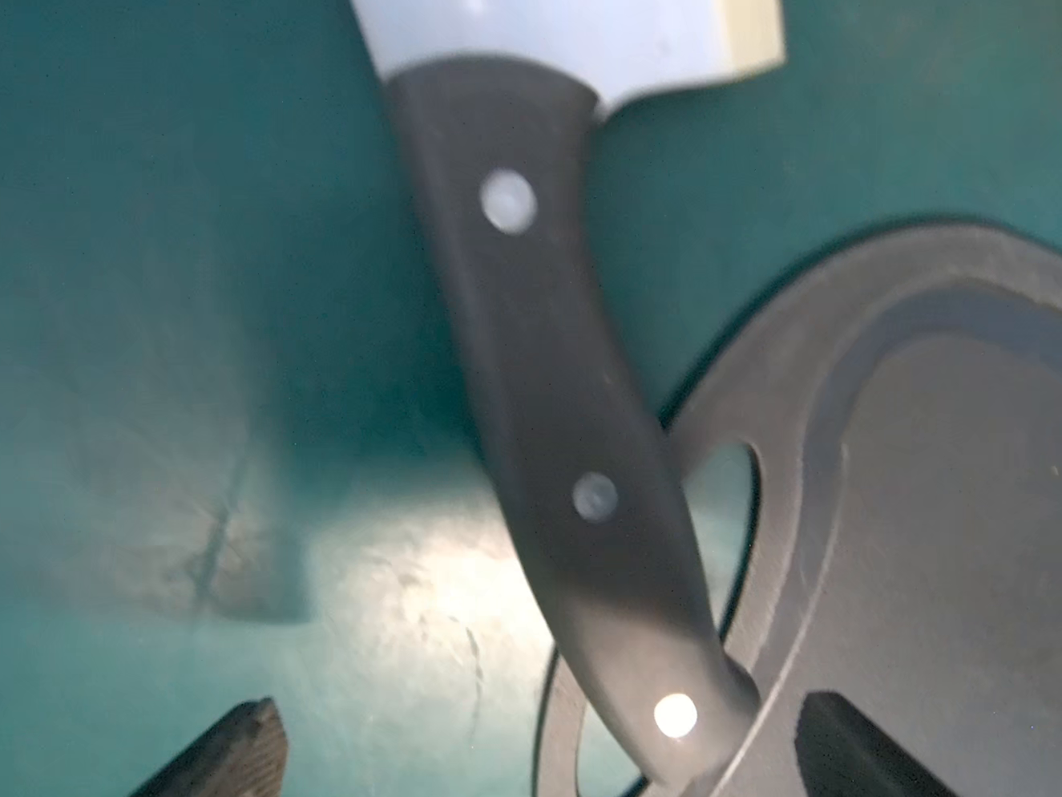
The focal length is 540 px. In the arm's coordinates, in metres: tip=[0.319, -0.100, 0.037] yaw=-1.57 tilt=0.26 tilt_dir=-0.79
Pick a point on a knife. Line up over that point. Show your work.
Knife: at (544, 0)
Spot straight below the gripper: (522, 603)
Error right in the image ≈ 0.003 m
Error up in the image ≈ 0.104 m
Image right, in the arm's axes = (cos(yaw), sin(yaw)) = (cos(-1.57), sin(-1.57)) = (0.001, -1.000)
Image up, in the arm's axes = (-sin(yaw), cos(yaw)) = (1.000, 0.001)
Move = error right * image right + error up * image up = 0.003 * (0.001, -1.000) + 0.104 * (1.000, 0.001) = (0.104, -0.003) m
Target = tip + move = (0.319, -0.100) + (0.104, -0.003) = (0.423, -0.103) m
Distance to move = sqrt(0.104^2 + (-0.003)^2) = 0.104 m
Lined up before moving (within 0.02 m)? 0.104 >= 0.02, so no
